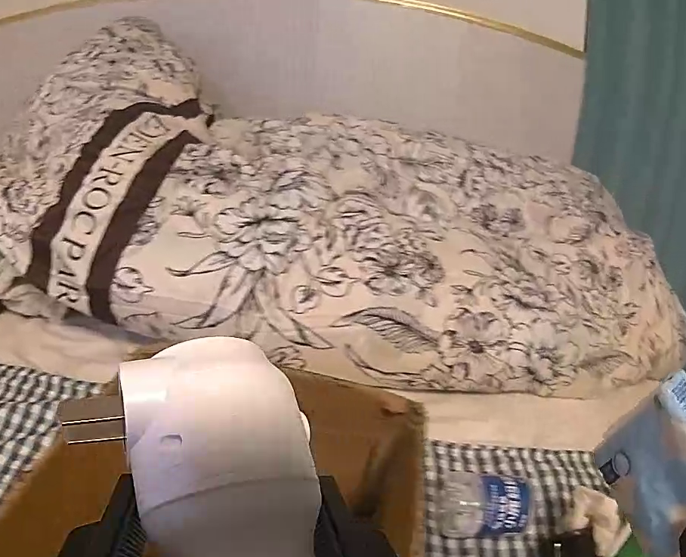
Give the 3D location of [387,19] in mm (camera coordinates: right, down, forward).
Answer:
(156, -678, 1087)

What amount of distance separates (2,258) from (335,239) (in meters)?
0.480

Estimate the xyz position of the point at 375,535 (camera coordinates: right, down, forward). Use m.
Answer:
(0.009, 0.053, 0.088)

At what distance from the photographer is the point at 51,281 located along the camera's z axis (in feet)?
1.657

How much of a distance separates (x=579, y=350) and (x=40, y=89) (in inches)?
40.35

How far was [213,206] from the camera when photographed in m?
0.549

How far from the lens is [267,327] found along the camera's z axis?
20.92 inches

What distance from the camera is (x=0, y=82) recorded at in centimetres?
114.4

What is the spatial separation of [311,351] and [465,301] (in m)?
0.210

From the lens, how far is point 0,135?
122.6 cm

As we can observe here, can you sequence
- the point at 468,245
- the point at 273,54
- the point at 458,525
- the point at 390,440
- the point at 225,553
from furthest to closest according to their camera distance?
the point at 273,54 > the point at 468,245 > the point at 458,525 > the point at 390,440 > the point at 225,553

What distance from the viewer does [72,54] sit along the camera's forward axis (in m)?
0.760

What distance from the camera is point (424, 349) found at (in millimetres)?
560

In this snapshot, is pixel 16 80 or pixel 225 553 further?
pixel 16 80

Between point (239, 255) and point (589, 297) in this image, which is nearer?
point (239, 255)

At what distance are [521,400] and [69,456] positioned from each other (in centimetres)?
56.5

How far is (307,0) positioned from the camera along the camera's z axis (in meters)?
1.075

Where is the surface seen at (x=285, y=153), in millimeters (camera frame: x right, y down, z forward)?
(-83, -200, 726)

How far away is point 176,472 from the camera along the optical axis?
80mm

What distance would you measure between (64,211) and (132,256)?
0.113 meters

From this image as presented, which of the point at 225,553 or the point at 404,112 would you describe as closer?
the point at 225,553

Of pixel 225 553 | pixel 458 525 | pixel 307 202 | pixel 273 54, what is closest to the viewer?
pixel 225 553

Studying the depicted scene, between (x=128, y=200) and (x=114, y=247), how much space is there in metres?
0.062
